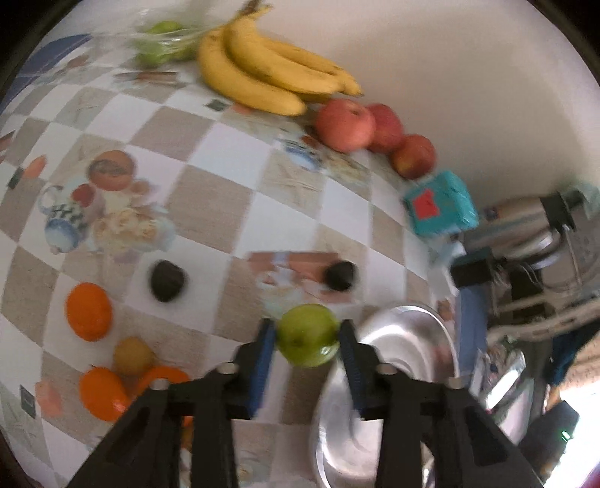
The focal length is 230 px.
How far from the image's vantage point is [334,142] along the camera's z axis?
0.242m

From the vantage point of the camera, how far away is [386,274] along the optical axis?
25.0cm

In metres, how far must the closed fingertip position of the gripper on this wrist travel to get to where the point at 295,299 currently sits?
0.058

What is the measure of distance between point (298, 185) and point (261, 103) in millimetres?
109

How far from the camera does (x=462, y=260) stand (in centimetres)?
26.8

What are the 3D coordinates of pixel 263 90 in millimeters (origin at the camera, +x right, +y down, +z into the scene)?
(-44, -190, 197)

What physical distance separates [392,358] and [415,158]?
0.285m

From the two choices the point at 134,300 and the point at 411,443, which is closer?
the point at 411,443

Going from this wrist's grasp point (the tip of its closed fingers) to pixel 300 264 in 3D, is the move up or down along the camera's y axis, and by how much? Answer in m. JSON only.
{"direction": "up", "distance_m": 0.035}

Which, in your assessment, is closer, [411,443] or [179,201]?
[411,443]

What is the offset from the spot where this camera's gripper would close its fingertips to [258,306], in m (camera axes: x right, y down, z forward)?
(-0.035, -0.003, 0.041)

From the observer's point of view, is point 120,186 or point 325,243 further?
point 325,243

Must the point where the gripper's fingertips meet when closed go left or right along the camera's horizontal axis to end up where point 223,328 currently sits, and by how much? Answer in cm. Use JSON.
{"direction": "left", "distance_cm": 5.7}

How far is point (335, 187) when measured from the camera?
0.800ft

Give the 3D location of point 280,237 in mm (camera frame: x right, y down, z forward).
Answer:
(-20, -23, 195)

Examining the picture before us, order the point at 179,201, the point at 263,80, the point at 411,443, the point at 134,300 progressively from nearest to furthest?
the point at 411,443 < the point at 134,300 < the point at 179,201 < the point at 263,80

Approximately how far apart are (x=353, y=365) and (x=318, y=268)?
12.8 centimetres

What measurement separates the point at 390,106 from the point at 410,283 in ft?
0.964

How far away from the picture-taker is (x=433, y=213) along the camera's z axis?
276 millimetres

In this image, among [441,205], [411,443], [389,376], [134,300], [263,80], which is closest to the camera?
[411,443]

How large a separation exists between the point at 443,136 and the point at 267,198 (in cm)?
36.9

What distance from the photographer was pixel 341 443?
170mm

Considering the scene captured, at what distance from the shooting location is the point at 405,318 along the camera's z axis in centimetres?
22.0

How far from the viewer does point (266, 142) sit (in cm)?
21.3

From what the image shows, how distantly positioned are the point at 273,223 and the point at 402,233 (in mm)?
185

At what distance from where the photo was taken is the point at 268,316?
0.567 feet

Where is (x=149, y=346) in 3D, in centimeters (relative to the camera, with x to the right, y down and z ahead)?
(-10.5, 5.6, 12.4)
